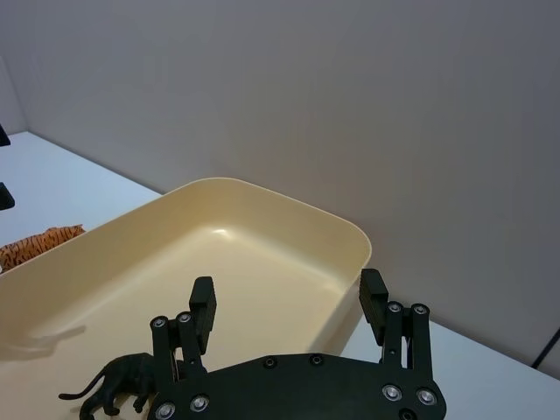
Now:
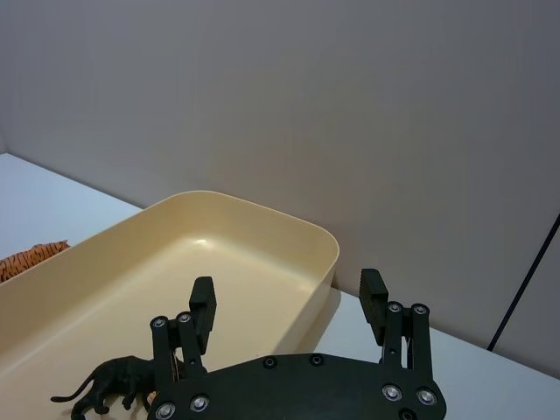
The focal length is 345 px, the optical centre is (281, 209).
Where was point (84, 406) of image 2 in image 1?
[93, 405]
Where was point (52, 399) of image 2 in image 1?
[59, 396]
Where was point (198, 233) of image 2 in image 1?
[218, 222]
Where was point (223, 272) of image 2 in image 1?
[243, 265]
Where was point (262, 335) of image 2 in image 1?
[284, 336]
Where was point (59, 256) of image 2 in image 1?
[72, 243]
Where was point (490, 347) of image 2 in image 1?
[535, 365]
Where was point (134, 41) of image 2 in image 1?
[156, 13]
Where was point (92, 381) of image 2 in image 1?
[102, 378]
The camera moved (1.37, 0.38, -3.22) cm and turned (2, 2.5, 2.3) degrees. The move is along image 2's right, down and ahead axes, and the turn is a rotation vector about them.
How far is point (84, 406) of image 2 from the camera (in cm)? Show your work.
In image 1: (93, 405)
Lens distortion: small
Without the rotation = (93, 405) rotated by (-2, -2.5, -2.3) degrees = (77, 435)
Shift in y = 435 − 406 = 29 px
Pixels from centre = 435 − 209 = 226 px
Depth = (focal length × move down − pixels from centre × move ahead) / shift = (345 × 0.38 − 226 × (-3.22)) / 29 = (131.1 − (-727.72)) / 29 = 858.82 / 29 = 29.6 cm
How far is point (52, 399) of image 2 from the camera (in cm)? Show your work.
In image 1: (59, 396)
Lens distortion: small
Without the rotation = (59, 396) rotated by (-2, -2.5, -2.3) degrees = (41, 427)
Shift in y = 427 − 399 = 28 px
Pixels from centre = 427 − 209 = 218 px
Depth = (focal length × move down − pixels from centre × move ahead) / shift = (345 × 0.38 − 218 × (-3.22)) / 28 = (131.1 − (-701.96)) / 28 = 833.06 / 28 = 29.8 cm
